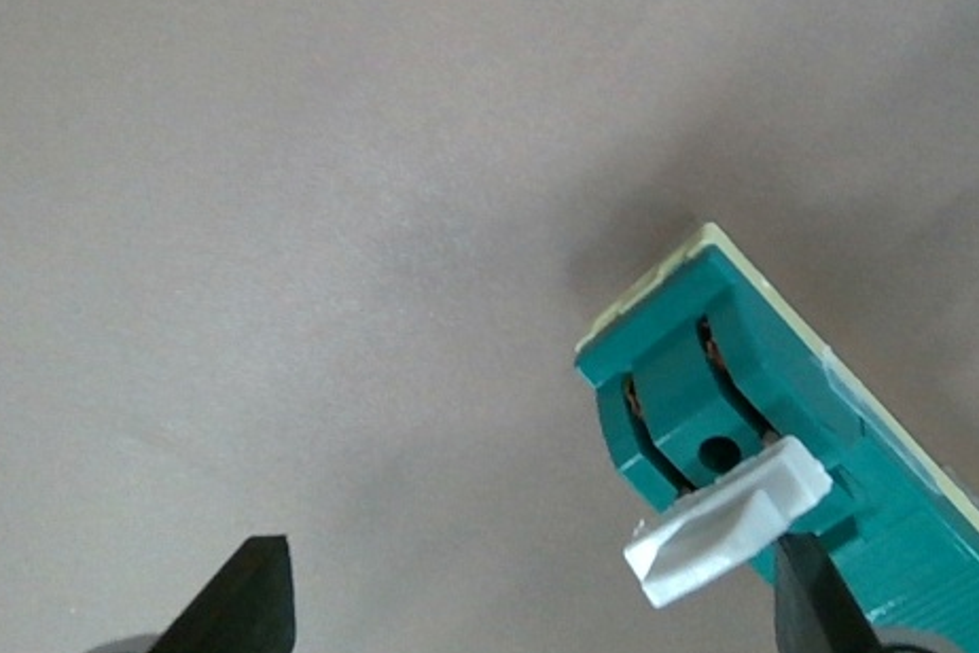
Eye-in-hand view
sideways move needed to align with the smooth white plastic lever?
Right by 37 millimetres

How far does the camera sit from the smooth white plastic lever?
155 millimetres

